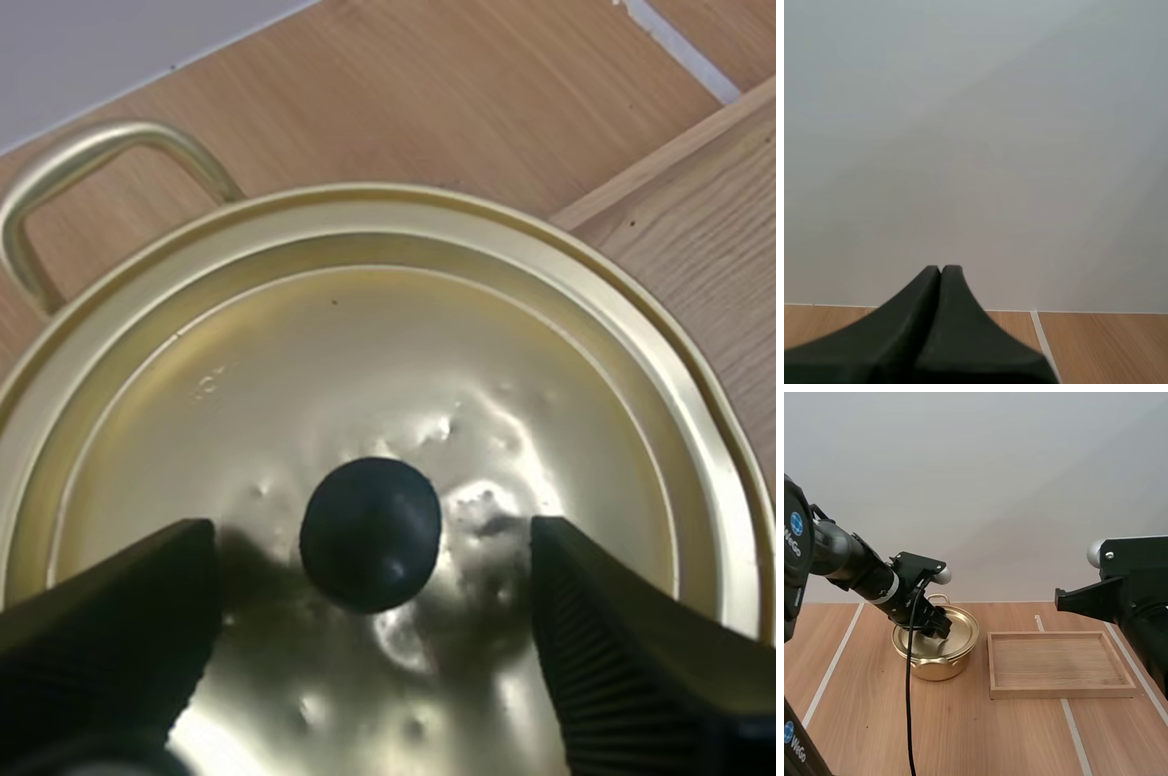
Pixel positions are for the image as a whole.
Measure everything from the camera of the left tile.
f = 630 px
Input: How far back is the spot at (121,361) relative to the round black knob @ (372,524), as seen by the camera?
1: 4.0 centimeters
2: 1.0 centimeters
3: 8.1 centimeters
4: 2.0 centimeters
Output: 1
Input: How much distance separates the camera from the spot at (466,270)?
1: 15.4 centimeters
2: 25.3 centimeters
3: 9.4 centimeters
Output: 1
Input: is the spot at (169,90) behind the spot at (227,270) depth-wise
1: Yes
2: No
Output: 1
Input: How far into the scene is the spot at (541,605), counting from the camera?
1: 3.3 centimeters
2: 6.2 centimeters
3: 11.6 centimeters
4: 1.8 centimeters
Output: 3
